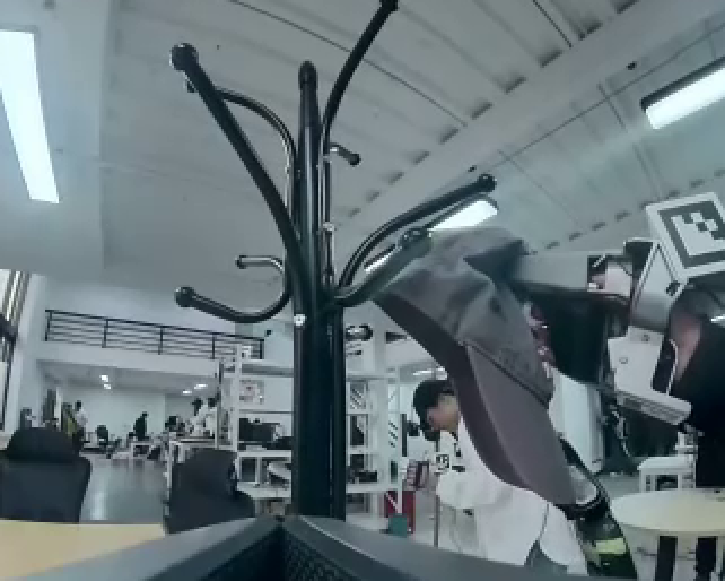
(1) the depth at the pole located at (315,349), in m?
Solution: 0.295 metres
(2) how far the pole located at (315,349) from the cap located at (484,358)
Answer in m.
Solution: 0.139 metres
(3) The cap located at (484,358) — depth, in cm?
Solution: 24.5 centimetres
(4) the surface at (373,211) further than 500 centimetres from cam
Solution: no
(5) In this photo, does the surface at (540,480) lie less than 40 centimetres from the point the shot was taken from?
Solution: yes
